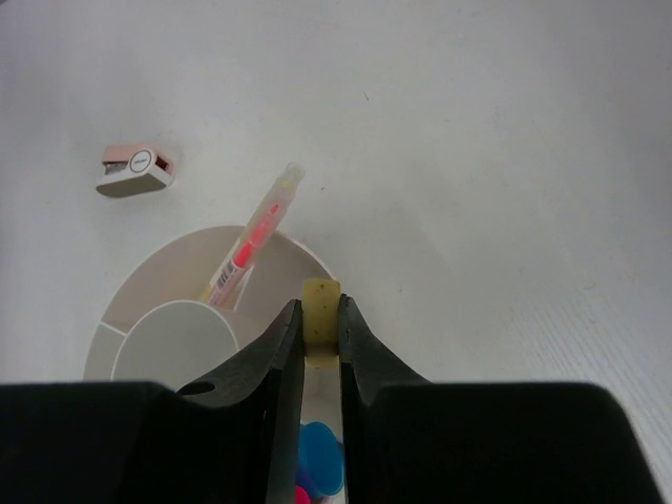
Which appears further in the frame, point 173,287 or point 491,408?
point 173,287

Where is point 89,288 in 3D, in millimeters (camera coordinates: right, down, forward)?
(-208, 28, 344)

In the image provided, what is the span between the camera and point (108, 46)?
1.402 feet

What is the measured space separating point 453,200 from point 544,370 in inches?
4.61

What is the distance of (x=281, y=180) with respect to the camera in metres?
0.31

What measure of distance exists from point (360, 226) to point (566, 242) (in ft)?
0.42

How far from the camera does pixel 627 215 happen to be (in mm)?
242

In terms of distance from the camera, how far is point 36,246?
377 mm

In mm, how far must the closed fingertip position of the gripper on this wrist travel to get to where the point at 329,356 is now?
20

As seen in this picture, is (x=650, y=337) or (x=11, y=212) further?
(x=11, y=212)

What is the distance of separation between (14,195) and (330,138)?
32.8 cm

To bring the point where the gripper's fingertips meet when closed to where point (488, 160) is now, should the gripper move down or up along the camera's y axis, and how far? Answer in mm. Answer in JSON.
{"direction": "up", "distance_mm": 82}

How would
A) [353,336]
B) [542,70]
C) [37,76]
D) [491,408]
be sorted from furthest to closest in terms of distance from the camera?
1. [37,76]
2. [542,70]
3. [353,336]
4. [491,408]

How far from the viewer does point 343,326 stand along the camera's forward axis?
0.11 m

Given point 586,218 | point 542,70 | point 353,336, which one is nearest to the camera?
point 353,336

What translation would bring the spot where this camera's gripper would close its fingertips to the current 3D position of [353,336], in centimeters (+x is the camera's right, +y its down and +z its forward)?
(0.9, 0.1, -4.5)

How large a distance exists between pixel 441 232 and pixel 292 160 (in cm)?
12.8

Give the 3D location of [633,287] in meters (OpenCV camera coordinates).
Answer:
(0.166, 0.018, 0.231)

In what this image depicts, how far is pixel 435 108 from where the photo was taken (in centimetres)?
29.8

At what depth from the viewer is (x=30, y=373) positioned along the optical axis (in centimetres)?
33.7

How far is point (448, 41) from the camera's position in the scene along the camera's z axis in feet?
1.02

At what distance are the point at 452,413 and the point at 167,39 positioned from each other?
0.47m

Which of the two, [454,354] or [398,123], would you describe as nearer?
[454,354]

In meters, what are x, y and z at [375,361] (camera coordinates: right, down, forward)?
(0.008, 0.023, 0.088)

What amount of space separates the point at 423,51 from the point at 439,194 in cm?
11.9

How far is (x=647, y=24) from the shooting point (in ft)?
0.89

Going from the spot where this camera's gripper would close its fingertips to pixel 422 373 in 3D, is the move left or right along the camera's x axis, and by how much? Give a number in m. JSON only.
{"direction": "right", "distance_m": 0.056}
